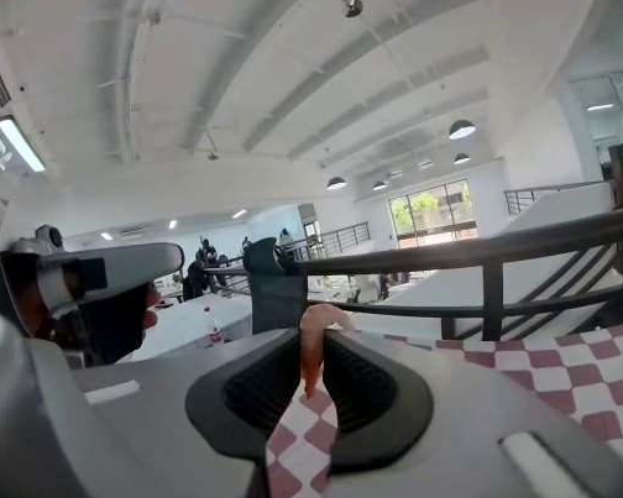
Q1. Which one is closer up, pixel (351, 164) or pixel (315, 84)?
A1. pixel (315, 84)

Q2. What's the depth of pixel (251, 77) in this frame in feet? Just the number.
A2. 6.9

Q3. I need to know which is nearer the camera, pixel (255, 163) or pixel (336, 114).
A3. pixel (336, 114)

Q4. From the camera's point of view, is pixel (307, 194) or pixel (252, 92) farther away?
A4. pixel (307, 194)

Q5. How distant is pixel (307, 194) from pixel (255, 163) in feet? Just the number.
A5. 5.8

Q6. Kindly provide the distance between pixel (336, 114) and pixel (351, 164). Use feet. Just the number.
A6. 7.6

